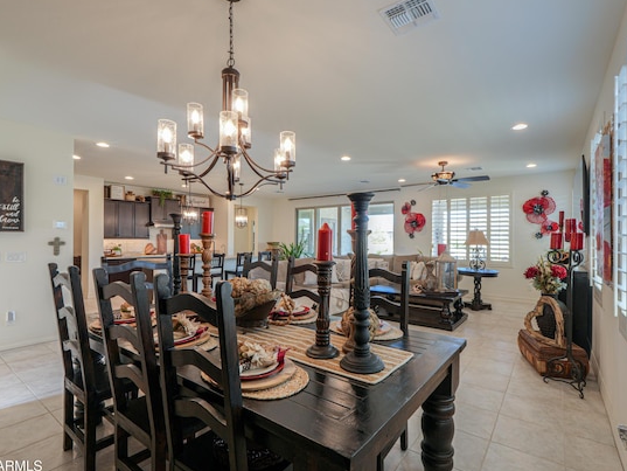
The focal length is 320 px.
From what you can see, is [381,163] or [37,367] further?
[381,163]

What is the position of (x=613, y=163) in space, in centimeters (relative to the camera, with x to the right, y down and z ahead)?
(185, -45, 186)

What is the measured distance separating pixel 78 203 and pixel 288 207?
5.02 m

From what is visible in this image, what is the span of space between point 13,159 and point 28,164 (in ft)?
0.41

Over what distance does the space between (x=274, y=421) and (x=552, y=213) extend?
6.67 meters

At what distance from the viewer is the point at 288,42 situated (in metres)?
2.09

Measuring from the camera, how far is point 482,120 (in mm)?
3301

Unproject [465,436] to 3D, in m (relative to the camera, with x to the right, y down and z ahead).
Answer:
(0.99, 1.31, 2.00)

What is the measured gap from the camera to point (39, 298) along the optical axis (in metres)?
3.83

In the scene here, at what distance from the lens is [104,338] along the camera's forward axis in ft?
4.73

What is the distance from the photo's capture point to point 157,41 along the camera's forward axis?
213cm

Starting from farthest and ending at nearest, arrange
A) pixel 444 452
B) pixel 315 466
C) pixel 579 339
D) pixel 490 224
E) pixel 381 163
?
pixel 490 224, pixel 381 163, pixel 579 339, pixel 444 452, pixel 315 466

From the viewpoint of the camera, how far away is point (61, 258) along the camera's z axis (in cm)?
394

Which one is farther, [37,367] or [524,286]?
[524,286]

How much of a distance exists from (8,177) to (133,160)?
186cm

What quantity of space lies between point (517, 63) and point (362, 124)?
1.57m

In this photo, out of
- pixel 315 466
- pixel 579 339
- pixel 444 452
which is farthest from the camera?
pixel 579 339

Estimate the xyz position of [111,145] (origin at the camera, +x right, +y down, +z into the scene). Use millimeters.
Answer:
(-2718, -1216, 4515)

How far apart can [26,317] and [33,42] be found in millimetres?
3004

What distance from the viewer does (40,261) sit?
3.82 m

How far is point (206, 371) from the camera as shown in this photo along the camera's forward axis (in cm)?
101

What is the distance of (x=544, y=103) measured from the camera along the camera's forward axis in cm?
287

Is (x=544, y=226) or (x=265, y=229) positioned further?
(x=265, y=229)
